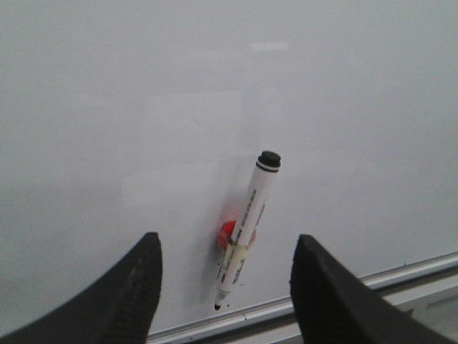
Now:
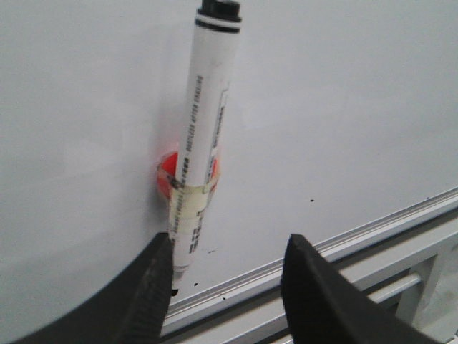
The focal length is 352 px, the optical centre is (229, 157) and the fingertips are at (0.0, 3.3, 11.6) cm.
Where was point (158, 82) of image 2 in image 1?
[229, 184]
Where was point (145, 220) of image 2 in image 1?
[206, 259]
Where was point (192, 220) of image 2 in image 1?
[237, 264]
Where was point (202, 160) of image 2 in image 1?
[249, 232]
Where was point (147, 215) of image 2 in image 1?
[208, 256]
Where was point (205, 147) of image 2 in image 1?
[251, 224]
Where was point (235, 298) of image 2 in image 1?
[255, 319]
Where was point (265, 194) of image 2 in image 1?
[284, 252]
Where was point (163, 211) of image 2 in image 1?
[219, 255]
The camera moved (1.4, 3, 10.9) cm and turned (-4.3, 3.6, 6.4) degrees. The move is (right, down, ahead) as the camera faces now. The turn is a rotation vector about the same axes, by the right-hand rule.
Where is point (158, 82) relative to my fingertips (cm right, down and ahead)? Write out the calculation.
In image 1: (229, 184)
Lens distortion: small
With the camera's turn undone = (229, 184) rotated by (4.3, -3.6, -6.4) degrees = (208, 159)
Disparity in y = 159 - 82 = 77 px
Pixels from centre = 159 - 157 = 2 px
Depth = (focal length · move down - pixels from centre · move ahead) / disparity = (352 · 3 - 2 · 10.9) / 77 = (1056 - 21.8) / 77 = 1034.2 / 77 = 13.4 cm
Right of the camera = (x - centre x) · depth / focal length = (158 - 229) · 13.4 / 352 = -2.7 cm
Down from the camera = (y - centre y) · depth / focal length = (82 - 157) · 13.4 / 352 = -2.9 cm
Offset = (right, down, depth) - fingertips = (-2.7, -2.9, 13.4) - (0.0, 3.3, 11.6) = (-2.7, -6.2, 1.8) cm
If I closed now, would that point be between the fingertips? no
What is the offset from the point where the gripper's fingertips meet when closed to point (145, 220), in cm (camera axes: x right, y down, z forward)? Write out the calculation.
In image 1: (206, 259)
Lens distortion: small
With the camera's turn undone = (206, 259) rotated by (4.3, -3.6, -6.4) degrees = (194, 235)
Disparity in x = 194 - 145 = 49 px
Pixels from centre = 194 - 229 = -35 px
Depth = (focal length · move right - pixels from centre · move ahead) / disparity = (352 · 1.4 - (-35) · 10.9) / 49 = (492.8 - (-381.5)) / 49 = 874.3 / 49 = 17.8 cm
Right of the camera = (x - centre x) · depth / focal length = (145 - 229) · 17.8 / 352 = -4.2 cm
Down from the camera = (y - centre y) · depth / focal length = (220 - 157) · 17.8 / 352 = 3.2 cm
Offset = (right, down, depth) - fingertips = (-4.2, 3.2, 17.8) - (0.0, 3.3, 11.6) = (-4.2, -0.1, 6.2) cm
If I closed now, would that point be between the fingertips? no
